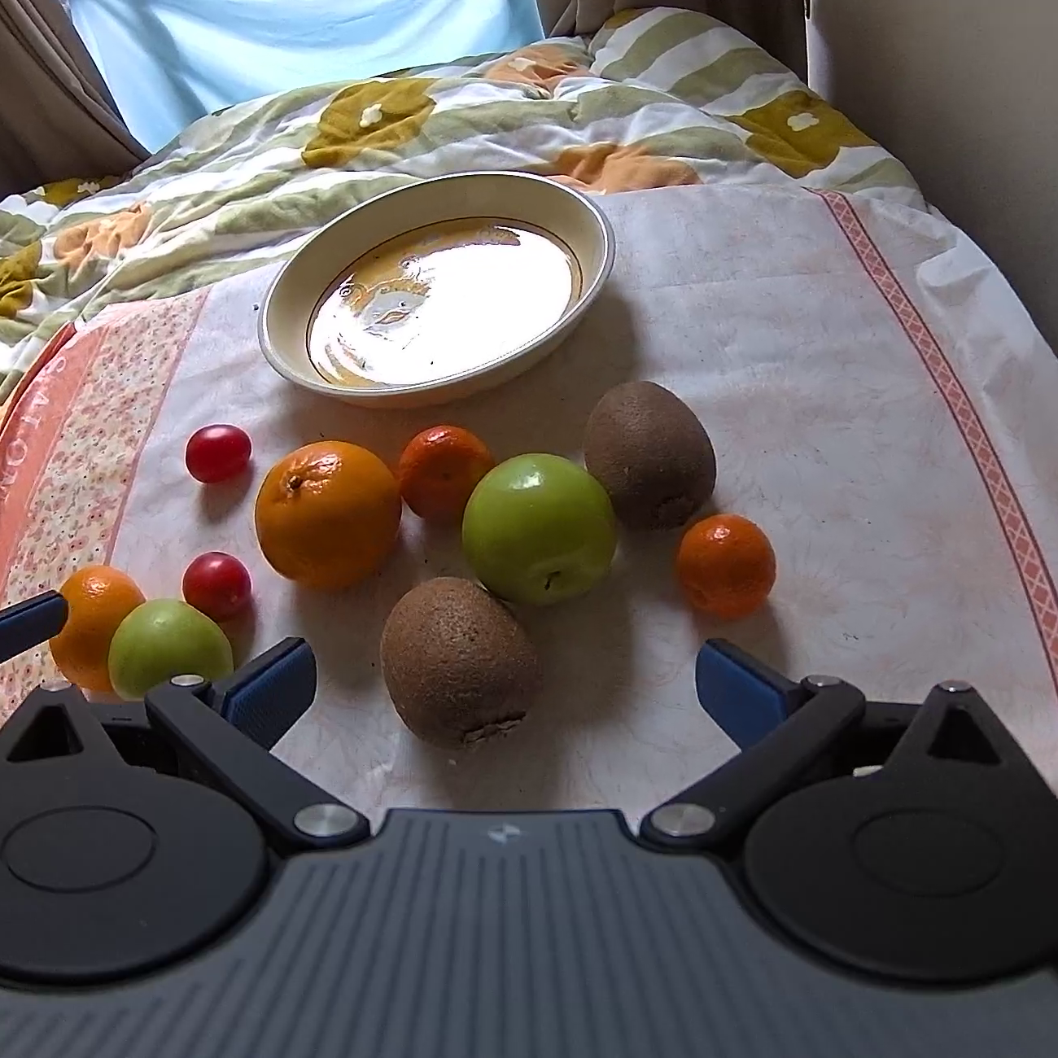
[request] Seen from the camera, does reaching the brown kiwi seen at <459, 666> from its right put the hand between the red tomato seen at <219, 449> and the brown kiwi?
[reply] no
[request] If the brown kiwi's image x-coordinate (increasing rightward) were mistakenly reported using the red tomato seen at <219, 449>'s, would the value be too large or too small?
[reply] too small
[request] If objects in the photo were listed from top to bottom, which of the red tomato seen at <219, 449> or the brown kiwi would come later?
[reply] the brown kiwi
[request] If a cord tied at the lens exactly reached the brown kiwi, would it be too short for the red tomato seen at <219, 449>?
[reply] yes
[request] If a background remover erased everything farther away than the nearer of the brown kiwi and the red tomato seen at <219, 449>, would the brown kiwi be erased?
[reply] no
